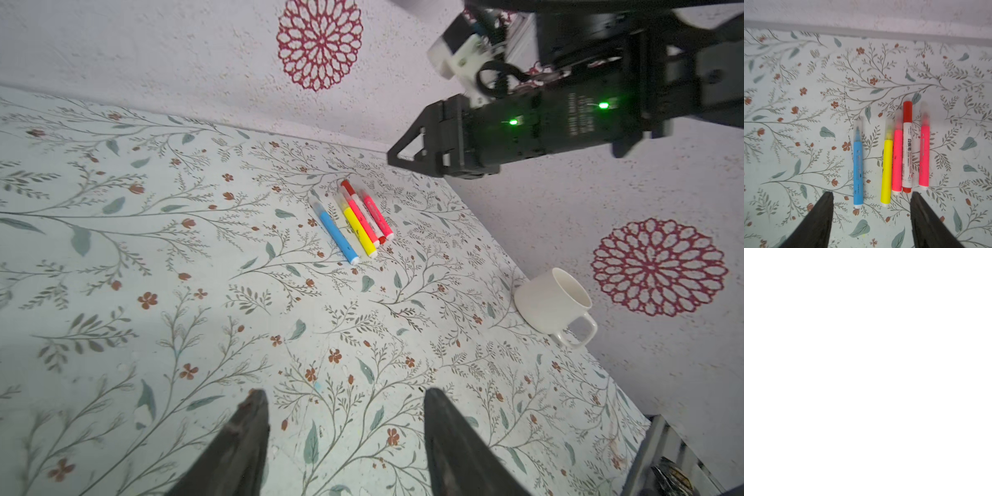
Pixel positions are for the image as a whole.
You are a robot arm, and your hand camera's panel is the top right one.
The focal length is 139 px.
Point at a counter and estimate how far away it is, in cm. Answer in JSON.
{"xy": [760, 150], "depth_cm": 26.1}
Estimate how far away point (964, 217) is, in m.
0.22
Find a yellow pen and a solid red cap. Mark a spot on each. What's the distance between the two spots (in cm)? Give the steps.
Yellow pen: pixel (886, 169), depth ≈ 22.8 cm
Solid red cap: pixel (907, 110), depth ≈ 24.9 cm
Gap across the image ≈ 10.0 cm
Depth gap = 24.9 − 22.8 = 2.1 cm
Straight-line distance = √(gap across the image² + depth gap²) = √(10.0² + 2.1²) = 10.2 cm
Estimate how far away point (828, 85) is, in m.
0.29
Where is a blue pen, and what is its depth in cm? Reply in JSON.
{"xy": [858, 167], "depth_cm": 23.3}
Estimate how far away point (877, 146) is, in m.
0.25
